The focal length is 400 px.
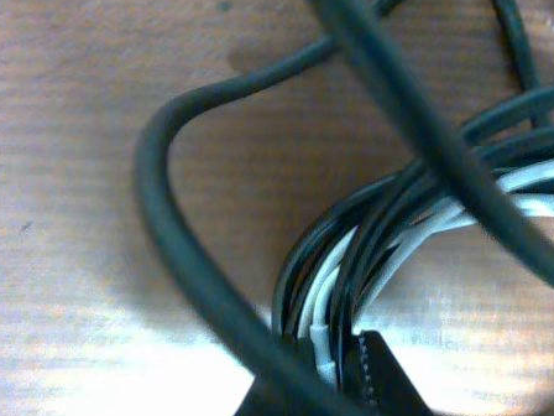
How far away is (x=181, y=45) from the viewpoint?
0.100 metres

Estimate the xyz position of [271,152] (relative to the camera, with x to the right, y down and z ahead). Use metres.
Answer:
(-0.001, -0.014, 0.103)

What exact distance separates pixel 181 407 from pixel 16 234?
0.063 metres

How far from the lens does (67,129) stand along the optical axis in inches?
4.12

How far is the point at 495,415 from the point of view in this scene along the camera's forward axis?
0.114 meters

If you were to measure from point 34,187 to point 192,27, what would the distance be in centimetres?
5.6

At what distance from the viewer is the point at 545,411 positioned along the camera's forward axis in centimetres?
11.3

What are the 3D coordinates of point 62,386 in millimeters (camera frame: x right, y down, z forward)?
(-58, 49, 117)

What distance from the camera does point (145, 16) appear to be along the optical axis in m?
0.099

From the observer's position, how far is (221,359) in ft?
0.373

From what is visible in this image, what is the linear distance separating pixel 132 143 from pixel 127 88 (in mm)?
13

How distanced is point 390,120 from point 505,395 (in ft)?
0.292

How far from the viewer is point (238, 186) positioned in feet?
0.345

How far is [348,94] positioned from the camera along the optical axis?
0.328ft

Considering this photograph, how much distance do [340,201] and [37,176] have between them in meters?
0.076

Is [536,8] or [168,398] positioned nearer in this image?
[536,8]

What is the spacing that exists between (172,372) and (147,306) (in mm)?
20

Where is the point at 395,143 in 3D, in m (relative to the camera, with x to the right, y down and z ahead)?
(0.031, -0.017, 0.101)

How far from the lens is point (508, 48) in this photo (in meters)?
0.096
